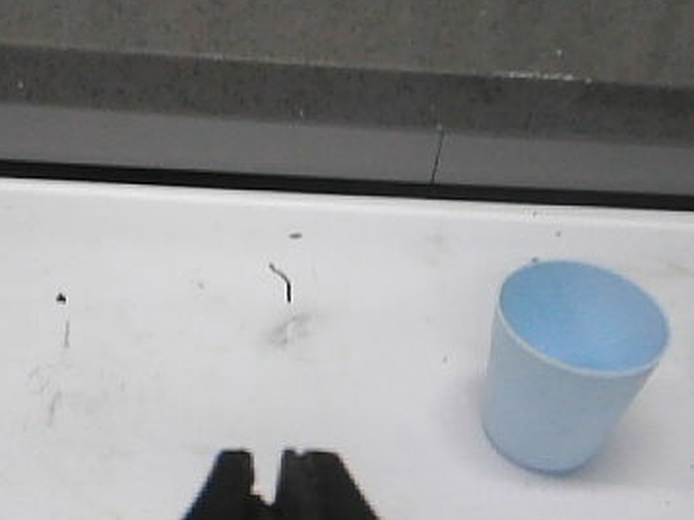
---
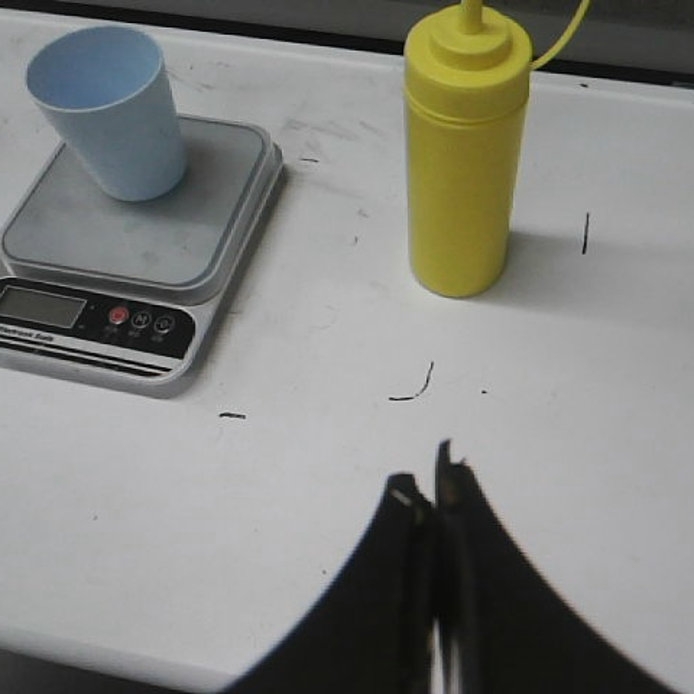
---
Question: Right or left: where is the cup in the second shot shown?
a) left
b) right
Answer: a)

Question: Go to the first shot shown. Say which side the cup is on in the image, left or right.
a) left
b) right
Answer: b)

